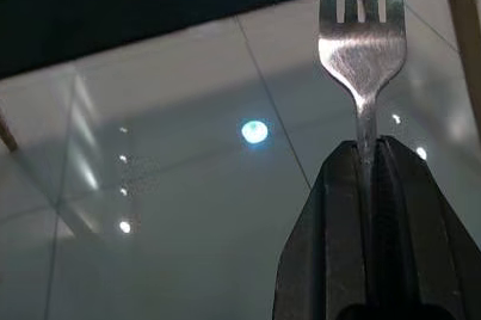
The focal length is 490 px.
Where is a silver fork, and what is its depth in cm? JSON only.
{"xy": [362, 54], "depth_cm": 12.1}
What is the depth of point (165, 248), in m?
0.928
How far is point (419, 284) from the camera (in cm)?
6.7
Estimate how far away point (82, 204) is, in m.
1.043
